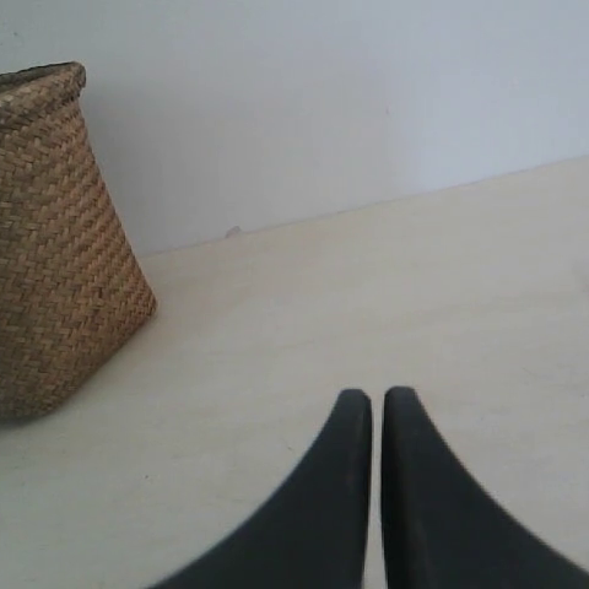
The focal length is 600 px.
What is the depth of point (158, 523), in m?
0.368
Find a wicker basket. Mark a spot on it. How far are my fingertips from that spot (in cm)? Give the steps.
Where the fingertips would meet: at (375, 429), depth ≈ 12.0 cm
Wicker basket: at (50, 246), depth ≈ 47.2 cm
Ahead = object depth - fingertip depth = 47.2 - 12.0 = 35.2 cm
Right of the fingertips ≈ -25.3 cm
Down from the fingertips ≈ -5.0 cm
Straight-line distance = √(ahead² + right² + down²) = √(35.2² + (-25.3)² + (-5.0)²) = 43.6 cm
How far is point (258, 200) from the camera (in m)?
0.708
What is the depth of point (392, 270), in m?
0.568
